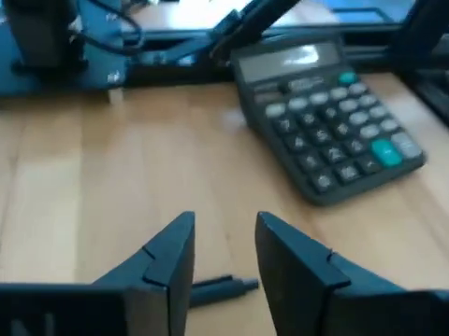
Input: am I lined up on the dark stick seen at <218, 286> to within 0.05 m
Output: Nope.
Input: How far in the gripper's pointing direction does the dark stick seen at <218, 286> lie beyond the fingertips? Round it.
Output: 4 cm.
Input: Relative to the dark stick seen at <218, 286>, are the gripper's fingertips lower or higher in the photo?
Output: Higher.
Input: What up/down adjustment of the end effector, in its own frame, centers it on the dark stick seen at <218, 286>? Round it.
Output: 7 cm down.
